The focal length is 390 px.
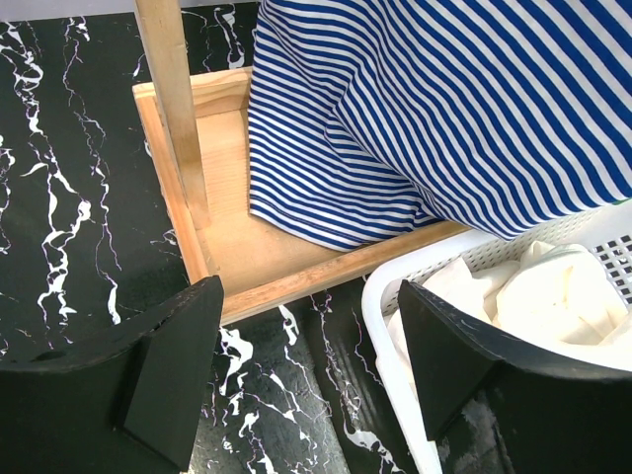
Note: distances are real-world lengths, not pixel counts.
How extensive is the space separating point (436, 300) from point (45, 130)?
0.42 metres

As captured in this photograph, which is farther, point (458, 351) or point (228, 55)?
point (228, 55)

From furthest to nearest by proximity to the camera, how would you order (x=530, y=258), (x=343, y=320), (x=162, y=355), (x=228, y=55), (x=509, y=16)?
(x=228, y=55), (x=343, y=320), (x=530, y=258), (x=509, y=16), (x=162, y=355)

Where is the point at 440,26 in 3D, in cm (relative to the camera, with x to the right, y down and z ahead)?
(7.3, -12.6, 22.4)

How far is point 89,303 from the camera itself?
0.34 m

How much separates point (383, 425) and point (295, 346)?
0.353ft

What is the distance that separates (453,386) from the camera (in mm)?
95

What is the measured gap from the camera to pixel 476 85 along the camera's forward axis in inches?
9.18

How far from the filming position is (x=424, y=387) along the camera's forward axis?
0.393 feet

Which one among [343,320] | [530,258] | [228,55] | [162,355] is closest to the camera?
[162,355]

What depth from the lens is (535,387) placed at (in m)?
0.06

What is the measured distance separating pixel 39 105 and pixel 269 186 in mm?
249

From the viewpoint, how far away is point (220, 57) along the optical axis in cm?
45.7

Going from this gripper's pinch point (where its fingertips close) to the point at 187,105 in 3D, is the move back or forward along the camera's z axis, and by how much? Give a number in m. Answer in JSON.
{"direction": "forward", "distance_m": 0.067}

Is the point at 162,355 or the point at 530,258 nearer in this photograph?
the point at 162,355

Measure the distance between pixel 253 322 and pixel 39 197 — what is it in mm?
232

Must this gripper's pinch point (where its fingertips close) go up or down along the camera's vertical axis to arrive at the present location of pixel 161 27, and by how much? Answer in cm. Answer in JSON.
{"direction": "up", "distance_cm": 11.3}

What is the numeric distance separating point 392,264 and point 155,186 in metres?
0.25

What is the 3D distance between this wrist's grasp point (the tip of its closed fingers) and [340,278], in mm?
200

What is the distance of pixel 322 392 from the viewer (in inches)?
13.75

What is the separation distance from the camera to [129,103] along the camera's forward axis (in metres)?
0.41

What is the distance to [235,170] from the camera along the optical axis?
15.83 inches

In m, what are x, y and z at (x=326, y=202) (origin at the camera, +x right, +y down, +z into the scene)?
(0.009, -0.038, 0.387)

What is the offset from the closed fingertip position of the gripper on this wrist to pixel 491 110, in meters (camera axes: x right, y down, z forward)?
(0.110, -0.100, 0.087)

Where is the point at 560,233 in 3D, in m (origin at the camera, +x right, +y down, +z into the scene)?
(0.254, -0.007, 0.398)

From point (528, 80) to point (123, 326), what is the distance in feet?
0.76

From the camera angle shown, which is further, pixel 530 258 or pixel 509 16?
pixel 530 258
